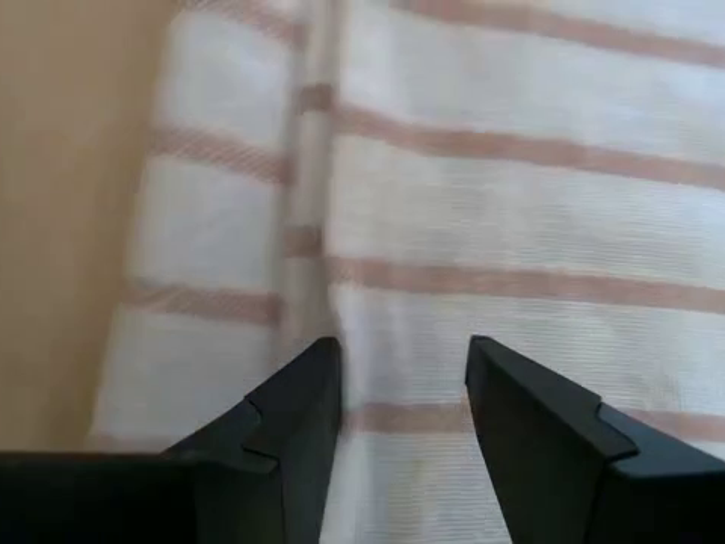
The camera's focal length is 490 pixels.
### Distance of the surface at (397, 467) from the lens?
Estimated at 11.5 centimeters.

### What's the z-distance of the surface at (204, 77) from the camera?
It's about 11.5 centimeters away.

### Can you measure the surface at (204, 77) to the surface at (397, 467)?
Close to 10.3 centimeters.

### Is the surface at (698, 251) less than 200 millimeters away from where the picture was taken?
yep

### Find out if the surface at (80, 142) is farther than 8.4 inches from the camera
nope

